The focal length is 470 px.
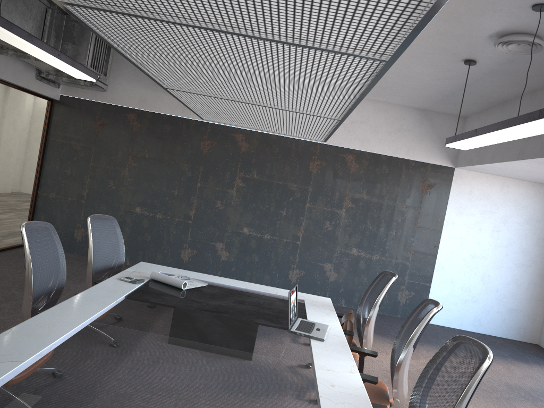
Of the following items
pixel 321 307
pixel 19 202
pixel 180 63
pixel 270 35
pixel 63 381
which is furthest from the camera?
pixel 19 202

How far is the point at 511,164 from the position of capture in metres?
5.95

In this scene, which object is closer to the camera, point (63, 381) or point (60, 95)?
point (63, 381)

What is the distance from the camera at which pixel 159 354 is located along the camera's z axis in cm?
249

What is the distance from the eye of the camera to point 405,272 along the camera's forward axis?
25.0 feet

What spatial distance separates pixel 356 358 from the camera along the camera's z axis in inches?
158

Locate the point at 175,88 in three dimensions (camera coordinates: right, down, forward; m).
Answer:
(-0.71, -0.85, 3.47)

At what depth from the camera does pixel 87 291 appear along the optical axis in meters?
3.35

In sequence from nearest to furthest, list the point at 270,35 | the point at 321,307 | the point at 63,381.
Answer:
the point at 270,35 < the point at 63,381 < the point at 321,307

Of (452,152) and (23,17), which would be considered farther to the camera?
(452,152)

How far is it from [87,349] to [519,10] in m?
3.71

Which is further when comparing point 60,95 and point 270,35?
point 60,95

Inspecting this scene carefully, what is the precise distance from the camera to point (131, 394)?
2016 mm

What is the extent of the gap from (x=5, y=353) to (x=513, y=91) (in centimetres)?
569

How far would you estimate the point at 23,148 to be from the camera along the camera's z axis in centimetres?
716

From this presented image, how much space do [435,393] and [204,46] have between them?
6.59ft

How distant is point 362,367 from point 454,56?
3.20 metres

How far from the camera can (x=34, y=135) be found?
7388mm

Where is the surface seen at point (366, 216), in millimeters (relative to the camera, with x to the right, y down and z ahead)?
(1530, 201, 7603)

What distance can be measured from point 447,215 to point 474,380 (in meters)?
5.82

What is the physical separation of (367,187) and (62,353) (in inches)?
235

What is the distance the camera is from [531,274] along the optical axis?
755 cm

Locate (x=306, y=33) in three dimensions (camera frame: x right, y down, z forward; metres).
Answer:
(0.13, -0.63, 1.74)
